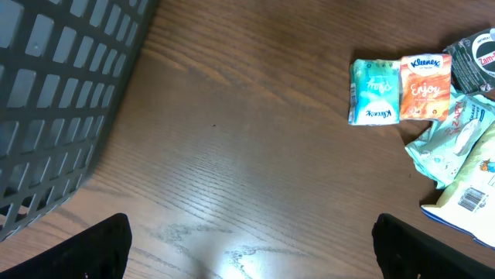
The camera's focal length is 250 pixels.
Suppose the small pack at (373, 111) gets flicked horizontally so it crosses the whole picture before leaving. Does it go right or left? left
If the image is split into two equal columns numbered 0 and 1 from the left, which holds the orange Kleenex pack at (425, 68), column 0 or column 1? column 1
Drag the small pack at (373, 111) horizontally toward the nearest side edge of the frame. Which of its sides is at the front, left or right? right
